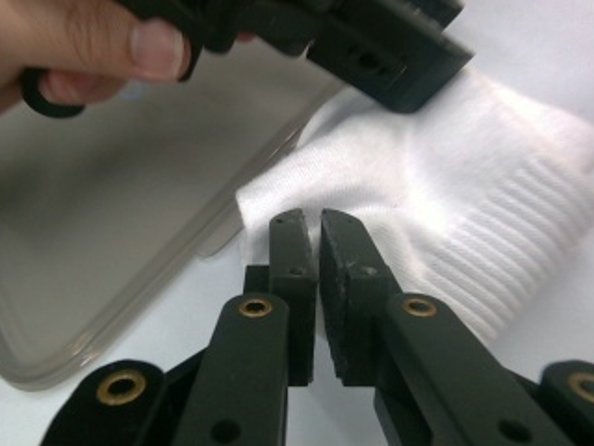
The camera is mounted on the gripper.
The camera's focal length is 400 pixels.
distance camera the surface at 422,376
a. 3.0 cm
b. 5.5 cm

b

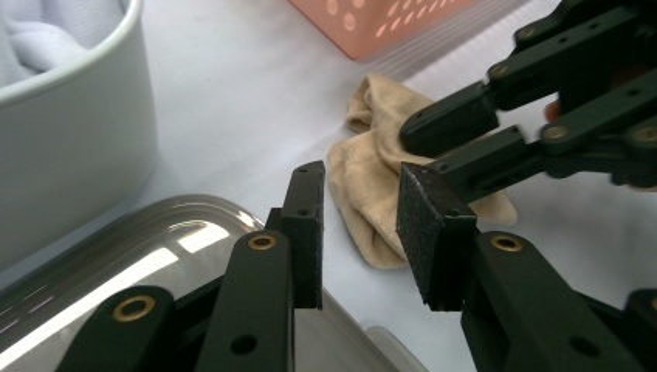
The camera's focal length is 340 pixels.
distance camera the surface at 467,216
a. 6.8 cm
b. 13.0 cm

a

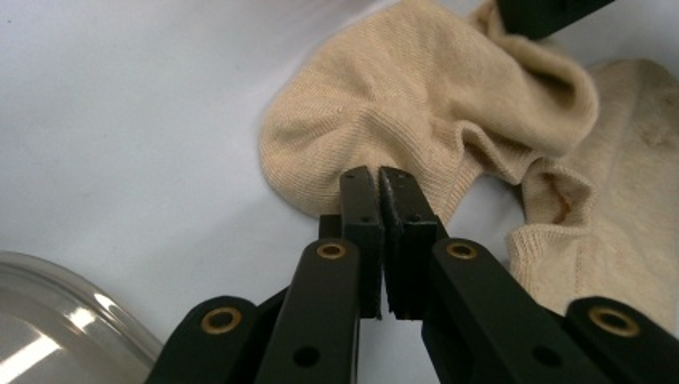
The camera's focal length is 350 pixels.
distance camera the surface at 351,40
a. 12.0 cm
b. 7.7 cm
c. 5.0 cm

a

